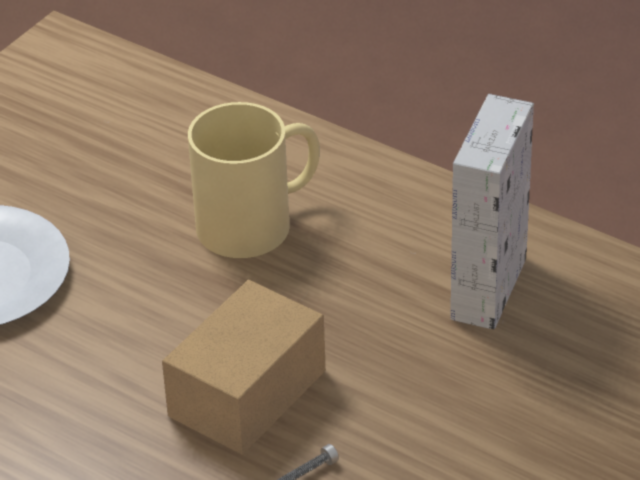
Q1. Compute the depth of the bolt located at column 314, row 463 in camera coordinates. Report lengths in feet.
A1. Approx. 5.6 feet

Q2. Compute the depth of pixel column 195, row 168 in camera coordinates. Report lengths in feet.
A2. Approx. 6.1 feet

Q3. Compute the depth of the mug located at column 245, row 189 in camera coordinates. Report lengths in feet.
A3. Approx. 6.1 feet

Q4. Compute the depth of pixel column 619, row 349 in camera coordinates. Report lengths in feet.
A4. Approx. 5.9 feet

Q5. Compute the depth of pixel column 299, row 355 in camera coordinates. Report lengths in feet.
A5. Approx. 5.7 feet

Q6. Compute the depth of the box located at column 490, row 210 in camera coordinates. Report lengths in feet.
A6. Approx. 5.7 feet

